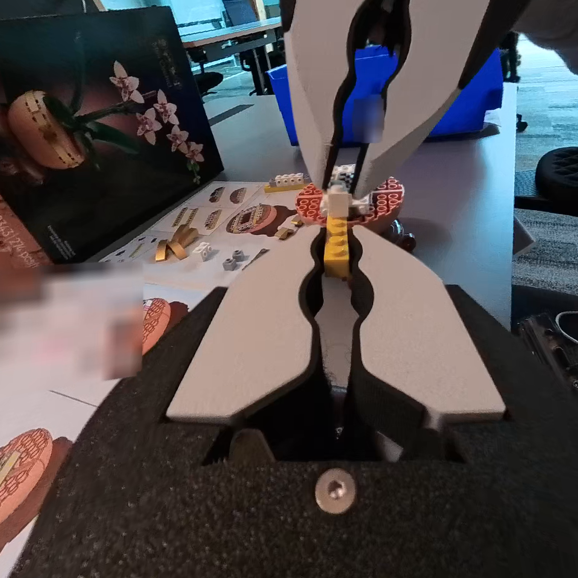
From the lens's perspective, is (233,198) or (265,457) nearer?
(265,457)

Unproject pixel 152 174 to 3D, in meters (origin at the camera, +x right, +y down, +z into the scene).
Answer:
(-0.147, -0.131, 0.394)

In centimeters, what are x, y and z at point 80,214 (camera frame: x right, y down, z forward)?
(-19.0, -7.4, 34.6)

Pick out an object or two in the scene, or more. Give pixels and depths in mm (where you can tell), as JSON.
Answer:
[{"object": "blue bin", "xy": [472, 95]}, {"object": "long yellow plate", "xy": [335, 253], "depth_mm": 110}, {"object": "small white brick", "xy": [337, 202], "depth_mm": 132}, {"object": "open instruction booklet", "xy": [210, 215], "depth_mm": 384}, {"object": "dark lego box", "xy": [73, 131], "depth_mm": 321}]

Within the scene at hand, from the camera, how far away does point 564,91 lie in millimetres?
2311

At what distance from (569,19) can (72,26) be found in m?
0.376

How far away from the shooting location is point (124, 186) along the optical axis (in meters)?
0.371

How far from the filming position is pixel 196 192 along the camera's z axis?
1.440 ft

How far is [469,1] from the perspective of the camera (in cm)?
9.8

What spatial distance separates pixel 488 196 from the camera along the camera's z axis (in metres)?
0.301

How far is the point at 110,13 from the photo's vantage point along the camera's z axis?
1.041 feet

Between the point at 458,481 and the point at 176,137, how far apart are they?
0.439m

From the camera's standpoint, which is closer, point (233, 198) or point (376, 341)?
point (376, 341)

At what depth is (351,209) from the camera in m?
0.214

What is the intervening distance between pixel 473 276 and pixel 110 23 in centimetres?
39.1

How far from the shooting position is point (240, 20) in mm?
3330

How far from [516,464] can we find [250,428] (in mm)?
46
